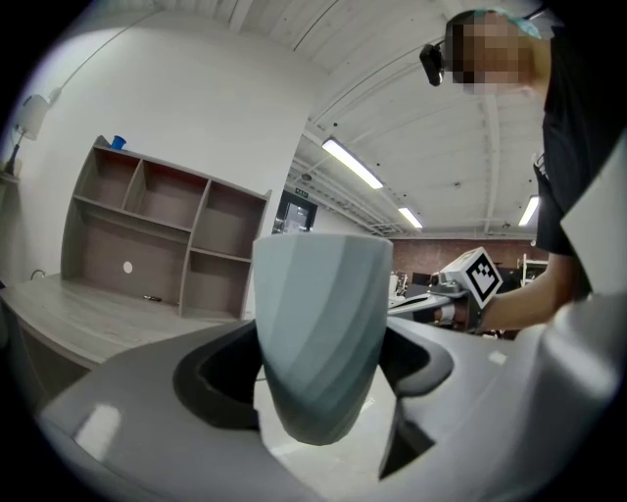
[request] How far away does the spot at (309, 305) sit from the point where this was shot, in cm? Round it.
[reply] It's 7 cm away.
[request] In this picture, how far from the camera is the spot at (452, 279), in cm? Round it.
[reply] About 18 cm from the camera.
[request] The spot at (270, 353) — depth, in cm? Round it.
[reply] I'd estimate 8 cm.
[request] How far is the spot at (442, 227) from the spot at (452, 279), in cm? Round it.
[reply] I get 510 cm.
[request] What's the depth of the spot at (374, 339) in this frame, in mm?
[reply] It's roughly 78 mm from the lens.
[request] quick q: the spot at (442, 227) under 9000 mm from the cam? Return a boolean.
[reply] True
